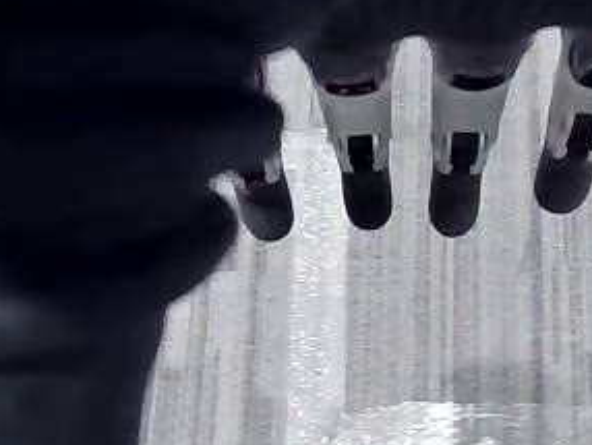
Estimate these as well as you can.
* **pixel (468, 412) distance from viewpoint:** 0.522 m
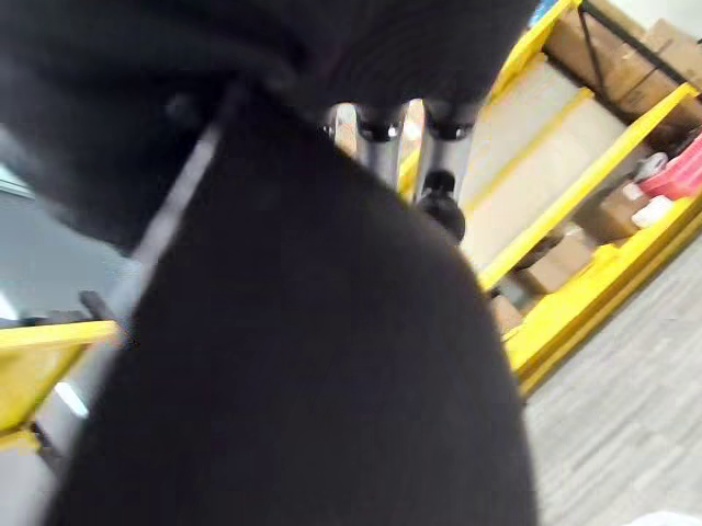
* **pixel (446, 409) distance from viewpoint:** 0.056 m
